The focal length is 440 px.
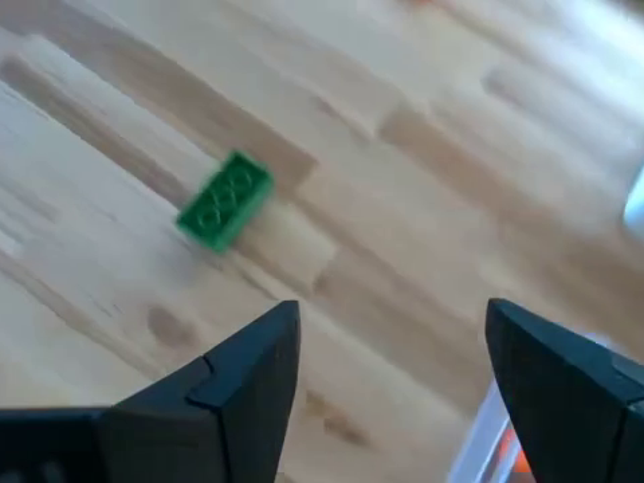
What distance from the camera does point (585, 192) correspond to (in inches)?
12.87

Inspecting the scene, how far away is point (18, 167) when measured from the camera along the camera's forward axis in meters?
0.312

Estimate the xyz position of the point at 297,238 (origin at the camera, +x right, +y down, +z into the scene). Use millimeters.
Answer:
(-16, -2, 306)

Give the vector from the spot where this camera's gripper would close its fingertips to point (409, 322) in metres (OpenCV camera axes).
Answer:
(0.041, 0.037, 0.185)

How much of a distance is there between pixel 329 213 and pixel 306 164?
0.042m

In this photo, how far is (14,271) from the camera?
0.959 ft

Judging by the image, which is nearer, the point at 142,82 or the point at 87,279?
the point at 87,279

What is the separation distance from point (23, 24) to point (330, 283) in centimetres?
30.1

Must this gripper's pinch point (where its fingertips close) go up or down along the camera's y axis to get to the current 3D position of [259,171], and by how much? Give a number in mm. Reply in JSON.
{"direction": "up", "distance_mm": 66}

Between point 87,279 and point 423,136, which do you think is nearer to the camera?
point 87,279

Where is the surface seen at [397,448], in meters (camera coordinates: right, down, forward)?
(0.048, 0.131, 0.271)

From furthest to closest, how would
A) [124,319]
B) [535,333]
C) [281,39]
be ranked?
[281,39], [124,319], [535,333]

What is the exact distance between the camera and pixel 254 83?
0.338 m

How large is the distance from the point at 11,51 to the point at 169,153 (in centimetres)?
14.2

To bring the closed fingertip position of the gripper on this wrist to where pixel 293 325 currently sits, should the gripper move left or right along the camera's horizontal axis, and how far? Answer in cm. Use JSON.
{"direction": "left", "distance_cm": 2.6}

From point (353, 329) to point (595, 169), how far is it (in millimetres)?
234

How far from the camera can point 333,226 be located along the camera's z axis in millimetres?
310

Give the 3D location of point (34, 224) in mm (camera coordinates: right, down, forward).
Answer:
(-189, -11, 301)

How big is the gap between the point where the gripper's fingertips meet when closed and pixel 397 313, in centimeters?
19.2

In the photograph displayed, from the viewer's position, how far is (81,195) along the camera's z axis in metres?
0.308

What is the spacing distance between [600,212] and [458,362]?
0.168 meters

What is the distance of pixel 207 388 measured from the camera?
65 millimetres

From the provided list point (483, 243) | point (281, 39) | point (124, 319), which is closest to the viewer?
point (124, 319)

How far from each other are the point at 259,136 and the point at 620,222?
0.287m

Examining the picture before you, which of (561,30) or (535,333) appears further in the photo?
(561,30)

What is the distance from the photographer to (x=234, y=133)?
1.069 feet

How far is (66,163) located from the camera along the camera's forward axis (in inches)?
12.36
